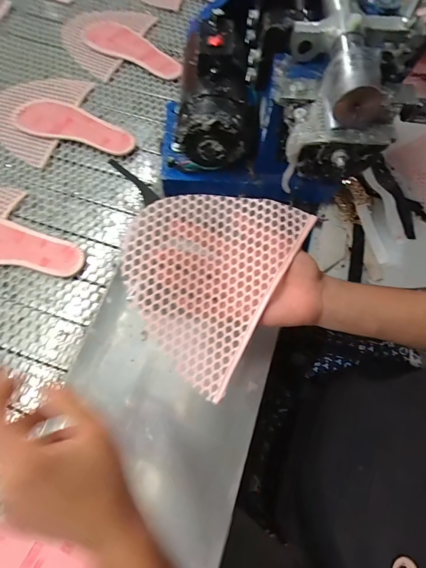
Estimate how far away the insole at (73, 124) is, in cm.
56.5
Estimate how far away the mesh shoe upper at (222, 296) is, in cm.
31.8
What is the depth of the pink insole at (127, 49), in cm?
63.2
